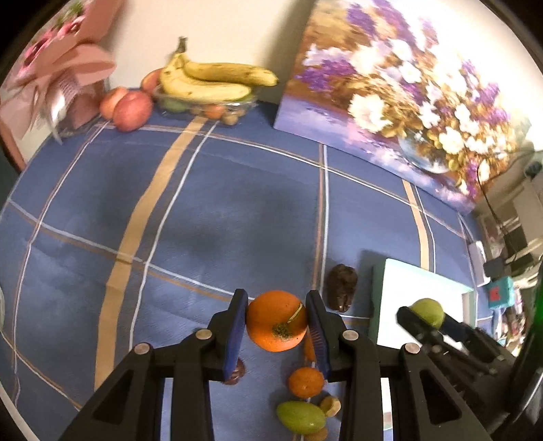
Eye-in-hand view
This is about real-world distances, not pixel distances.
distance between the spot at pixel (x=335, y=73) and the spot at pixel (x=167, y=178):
29.6 centimetres
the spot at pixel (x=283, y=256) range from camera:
23.8 centimetres
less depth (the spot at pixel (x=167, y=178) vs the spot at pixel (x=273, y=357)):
the spot at pixel (x=273, y=357)
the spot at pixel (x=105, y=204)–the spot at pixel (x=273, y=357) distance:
27.8 centimetres
